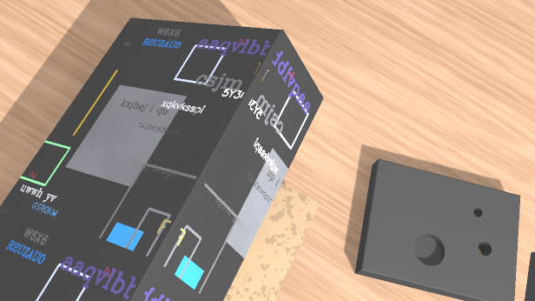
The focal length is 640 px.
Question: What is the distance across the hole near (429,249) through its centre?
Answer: 1.4 cm

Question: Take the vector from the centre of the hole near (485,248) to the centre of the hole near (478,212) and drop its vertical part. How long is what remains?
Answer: 1.7 cm

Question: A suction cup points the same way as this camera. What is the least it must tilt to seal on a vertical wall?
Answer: 69°

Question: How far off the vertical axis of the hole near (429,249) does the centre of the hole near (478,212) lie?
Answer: 3.1 cm

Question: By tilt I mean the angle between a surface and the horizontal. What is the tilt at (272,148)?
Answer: 54°

